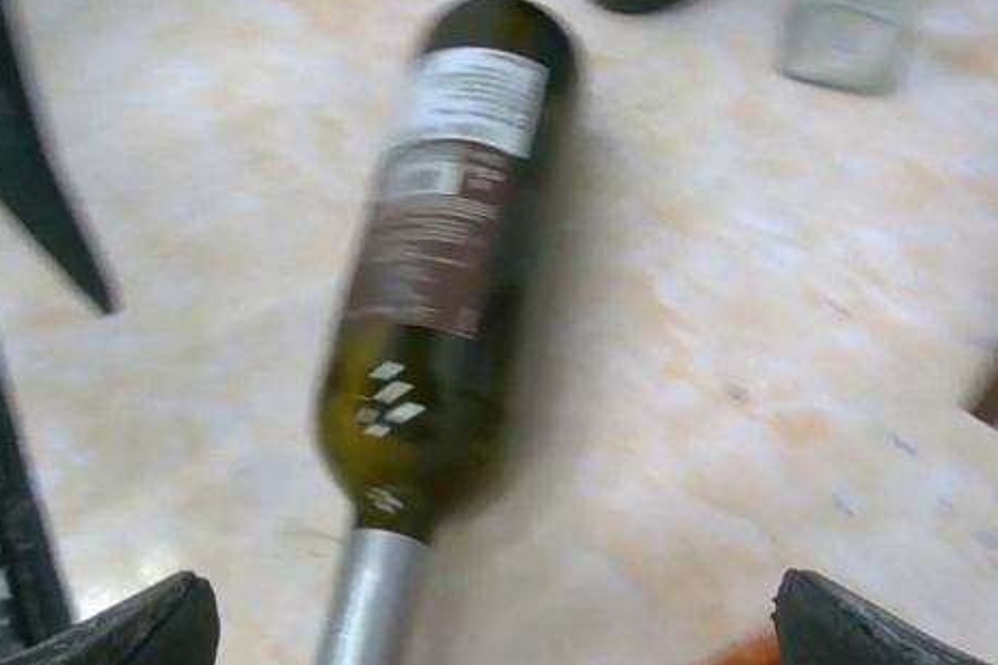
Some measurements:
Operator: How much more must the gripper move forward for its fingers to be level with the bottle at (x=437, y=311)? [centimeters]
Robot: approximately 16 cm
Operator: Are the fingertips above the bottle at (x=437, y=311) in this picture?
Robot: no
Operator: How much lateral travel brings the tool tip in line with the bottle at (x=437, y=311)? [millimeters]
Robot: 23 mm left
